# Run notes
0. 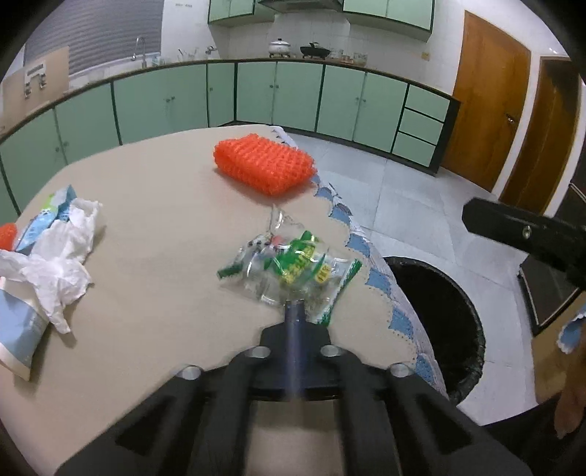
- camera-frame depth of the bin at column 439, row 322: 454 mm
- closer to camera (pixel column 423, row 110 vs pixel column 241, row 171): pixel column 241, row 171
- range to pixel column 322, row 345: 96 mm
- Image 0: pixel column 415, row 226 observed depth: 1084 mm
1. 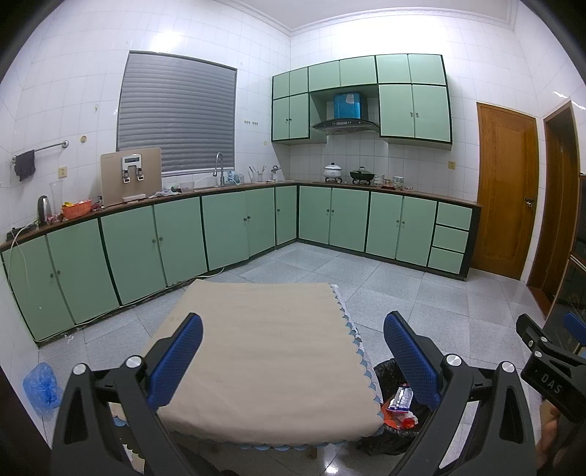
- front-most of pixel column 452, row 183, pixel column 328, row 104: pixel column 452, row 183
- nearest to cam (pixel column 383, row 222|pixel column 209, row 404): pixel column 209, row 404
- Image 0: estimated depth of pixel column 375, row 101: 1483 mm
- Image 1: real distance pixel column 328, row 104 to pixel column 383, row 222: 1841 mm
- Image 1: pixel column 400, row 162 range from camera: 2342 mm
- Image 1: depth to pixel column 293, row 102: 2509 mm
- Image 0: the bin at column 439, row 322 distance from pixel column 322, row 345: 521 mm
